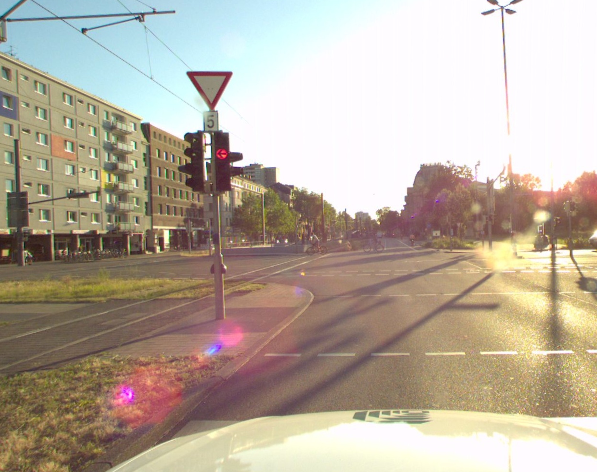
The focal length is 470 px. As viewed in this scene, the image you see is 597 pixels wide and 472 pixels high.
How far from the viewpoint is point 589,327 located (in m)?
6.65

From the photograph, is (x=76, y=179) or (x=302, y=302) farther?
(x=76, y=179)

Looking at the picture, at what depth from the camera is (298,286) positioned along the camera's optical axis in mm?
14587

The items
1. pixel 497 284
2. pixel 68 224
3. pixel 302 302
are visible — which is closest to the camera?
pixel 302 302

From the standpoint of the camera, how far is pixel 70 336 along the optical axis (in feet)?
29.0

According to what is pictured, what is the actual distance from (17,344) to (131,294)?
20.4 ft

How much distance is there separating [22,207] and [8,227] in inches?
92.7

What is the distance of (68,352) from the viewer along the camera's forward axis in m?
7.38

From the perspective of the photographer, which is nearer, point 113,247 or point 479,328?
point 479,328

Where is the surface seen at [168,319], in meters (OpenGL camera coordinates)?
(-2.37, -1.60, -9.66)

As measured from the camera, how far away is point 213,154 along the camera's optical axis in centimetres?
924

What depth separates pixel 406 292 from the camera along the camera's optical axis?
11996 mm

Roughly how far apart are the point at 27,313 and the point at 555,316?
11.2 metres

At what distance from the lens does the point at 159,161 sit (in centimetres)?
8330

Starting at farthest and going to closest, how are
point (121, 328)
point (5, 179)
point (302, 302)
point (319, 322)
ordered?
point (5, 179) → point (302, 302) → point (121, 328) → point (319, 322)

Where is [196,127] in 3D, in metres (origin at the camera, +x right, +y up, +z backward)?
(-1.94, 2.17, -9.98)

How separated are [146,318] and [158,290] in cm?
519

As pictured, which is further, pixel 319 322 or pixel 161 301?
pixel 161 301

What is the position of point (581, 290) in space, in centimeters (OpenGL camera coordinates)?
(729, -141, -1091)

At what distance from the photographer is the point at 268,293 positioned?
43.1 ft

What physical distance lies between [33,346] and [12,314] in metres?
4.16

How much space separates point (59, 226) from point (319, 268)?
155 ft

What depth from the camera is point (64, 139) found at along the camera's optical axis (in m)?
61.6
